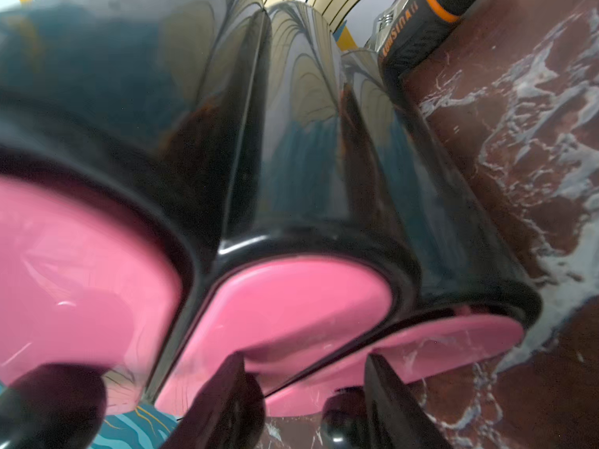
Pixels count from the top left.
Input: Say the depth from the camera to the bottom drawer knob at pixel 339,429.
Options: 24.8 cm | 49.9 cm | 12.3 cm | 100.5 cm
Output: 12.3 cm
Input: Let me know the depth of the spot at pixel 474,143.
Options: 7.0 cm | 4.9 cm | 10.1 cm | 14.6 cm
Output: 14.6 cm
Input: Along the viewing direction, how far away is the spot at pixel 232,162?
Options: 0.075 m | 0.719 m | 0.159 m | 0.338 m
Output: 0.075 m
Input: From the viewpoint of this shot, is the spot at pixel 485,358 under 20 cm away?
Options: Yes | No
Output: Yes
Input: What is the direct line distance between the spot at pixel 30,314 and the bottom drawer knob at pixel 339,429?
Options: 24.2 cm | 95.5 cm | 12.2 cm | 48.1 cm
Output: 12.2 cm
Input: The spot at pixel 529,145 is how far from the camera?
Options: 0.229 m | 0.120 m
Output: 0.120 m
